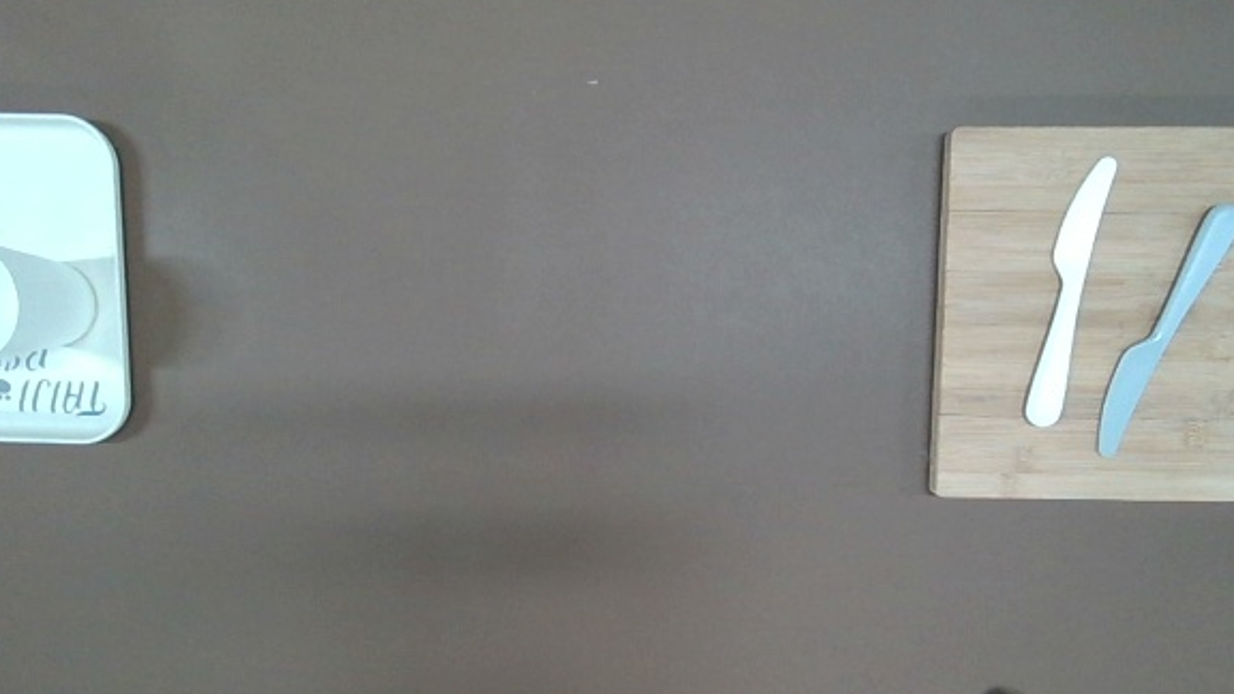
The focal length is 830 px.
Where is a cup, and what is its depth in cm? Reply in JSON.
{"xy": [35, 303], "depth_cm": 50.4}
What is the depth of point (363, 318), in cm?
56.2
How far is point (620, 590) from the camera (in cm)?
57.9
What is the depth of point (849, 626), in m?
0.576
